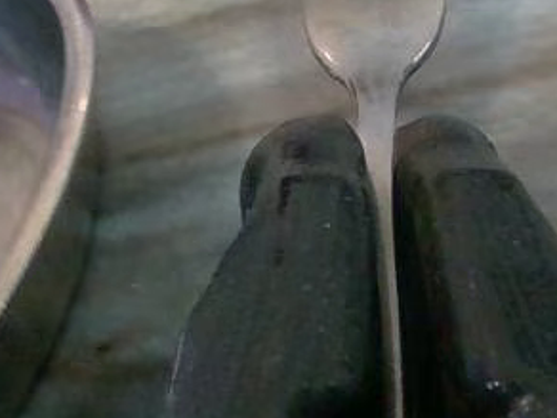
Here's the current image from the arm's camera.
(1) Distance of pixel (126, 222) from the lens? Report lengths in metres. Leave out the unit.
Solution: 0.143
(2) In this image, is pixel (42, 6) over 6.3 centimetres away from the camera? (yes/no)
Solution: yes
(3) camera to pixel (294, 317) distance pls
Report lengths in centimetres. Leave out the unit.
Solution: 6.2
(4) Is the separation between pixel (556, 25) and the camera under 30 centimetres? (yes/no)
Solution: yes
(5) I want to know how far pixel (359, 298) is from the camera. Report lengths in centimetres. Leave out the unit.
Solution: 6.4
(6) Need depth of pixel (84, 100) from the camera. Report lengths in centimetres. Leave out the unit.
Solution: 12.2
